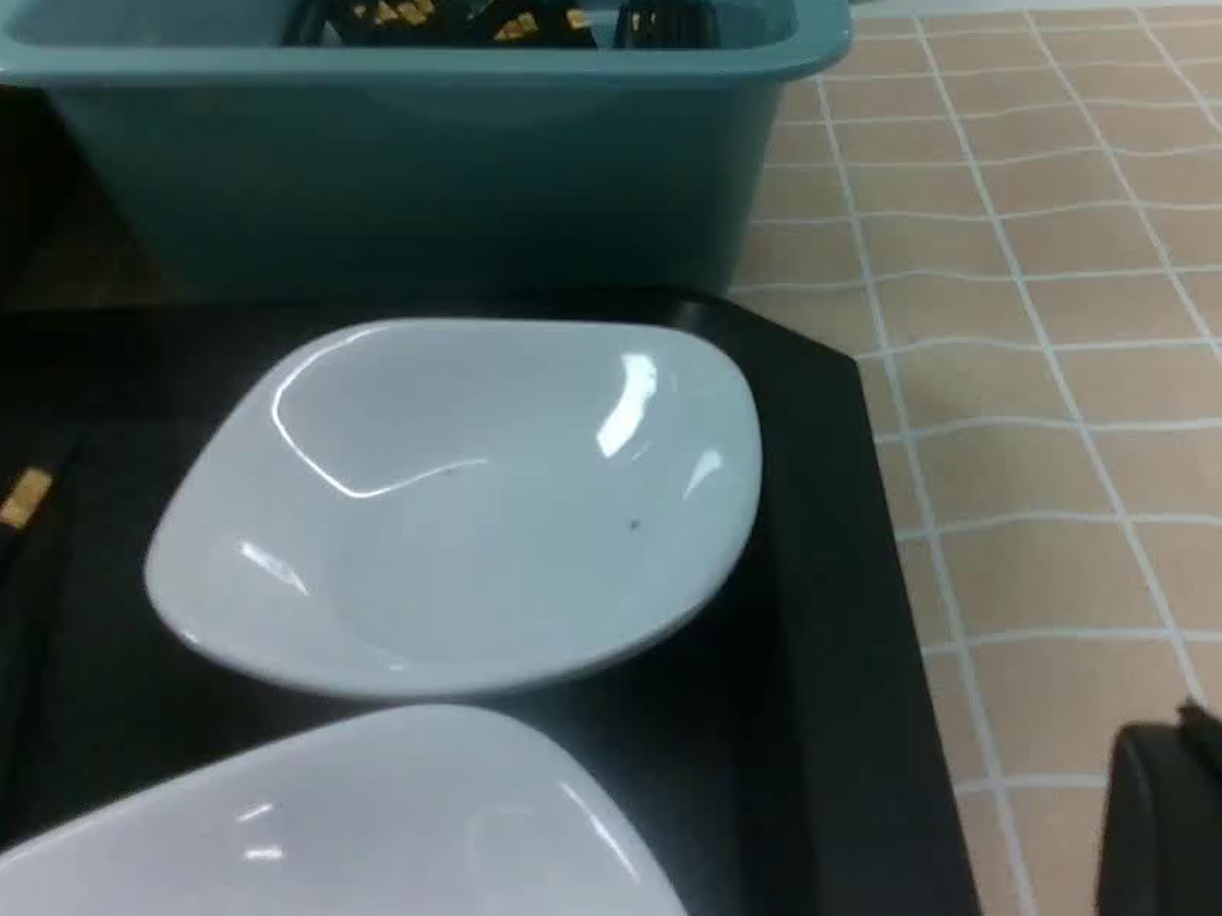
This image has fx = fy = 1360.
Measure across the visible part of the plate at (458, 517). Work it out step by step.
True span: about 13.2 cm
Edge pixels: (168, 509), (755, 509)
Span in pixels = 755 - 168 = 587 px
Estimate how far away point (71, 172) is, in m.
0.484
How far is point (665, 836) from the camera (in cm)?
27.6
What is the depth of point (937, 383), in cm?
40.1
